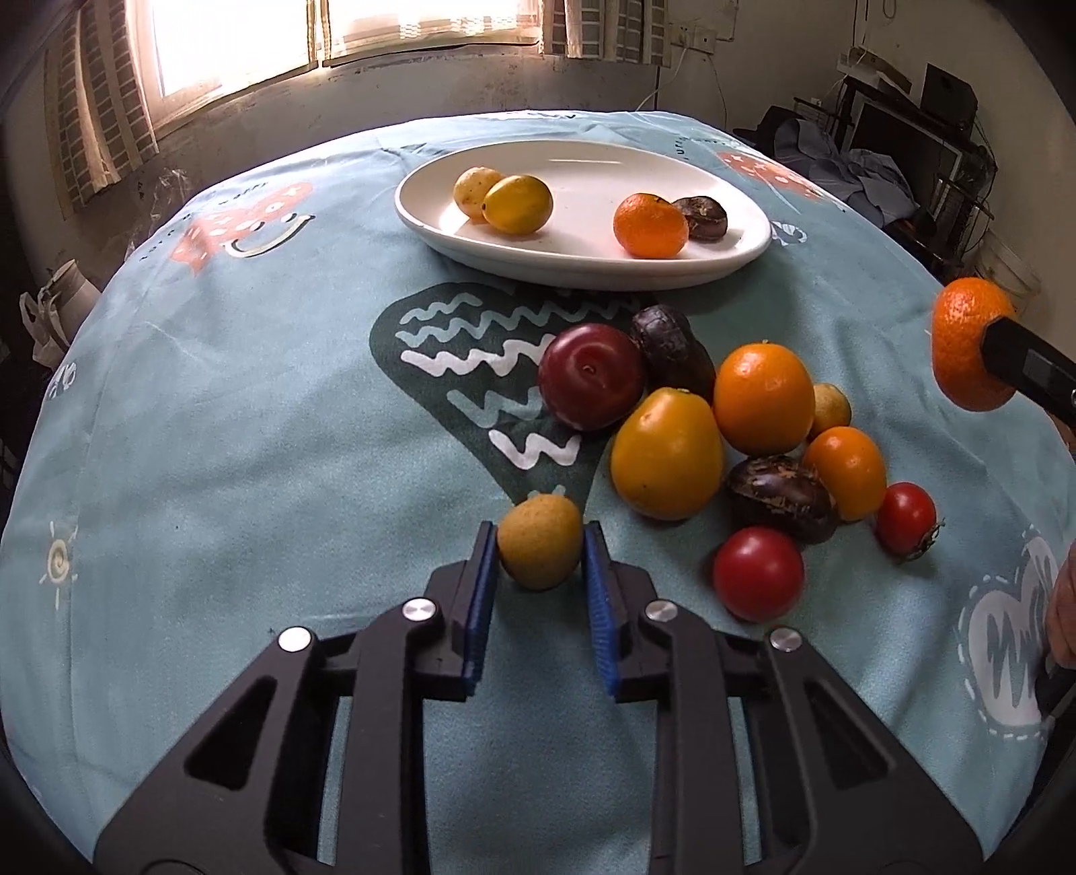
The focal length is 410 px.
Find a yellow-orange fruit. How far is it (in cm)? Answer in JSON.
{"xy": [668, 455], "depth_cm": 11.6}
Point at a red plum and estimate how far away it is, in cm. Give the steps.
Pixel: (592, 375)
Edges: (559, 420), (624, 333)
Apparent size = √((624 − 559)² + (420 − 333)²) = 109 px
Physical size ≈ 3.8 cm
Distance = focal length × physical size / apparent size = 410 × 3.8 / 109 = 14.3 cm
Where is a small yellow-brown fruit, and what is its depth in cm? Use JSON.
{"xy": [540, 549], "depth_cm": 10.8}
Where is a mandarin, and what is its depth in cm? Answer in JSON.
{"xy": [651, 226], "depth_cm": 20.2}
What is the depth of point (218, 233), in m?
0.248
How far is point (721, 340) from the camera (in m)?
0.191
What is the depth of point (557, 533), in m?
0.110
